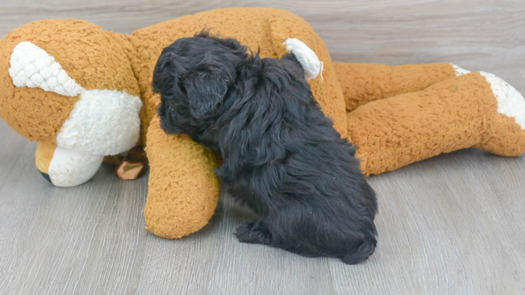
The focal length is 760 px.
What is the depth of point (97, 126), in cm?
90.0
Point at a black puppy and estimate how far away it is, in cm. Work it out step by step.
Position in the image: (268, 146)
Edge pixels: (175, 41), (367, 255)
Apparent size = sqrt((367 - 175)**2 + (255 - 41)**2) = 288 px
Actual size ~ 30.3 cm
Depth = focal length * actual size / apparent size = 760 * 30.3 / 288 = 80.0 cm
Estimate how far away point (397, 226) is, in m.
0.877
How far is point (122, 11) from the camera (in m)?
1.097
